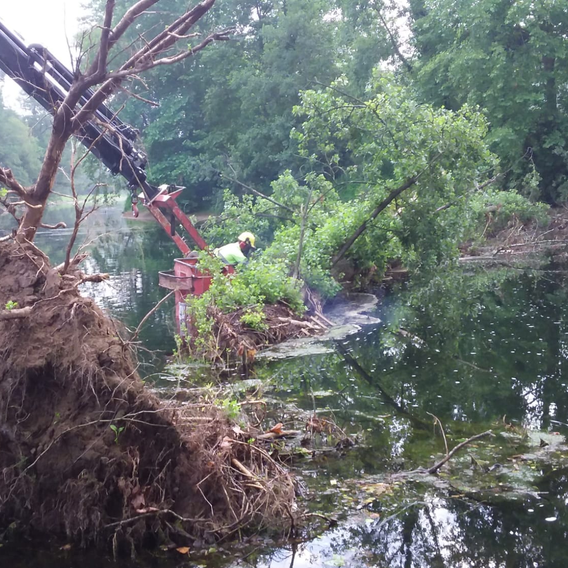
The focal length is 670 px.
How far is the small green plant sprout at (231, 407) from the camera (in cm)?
653.5
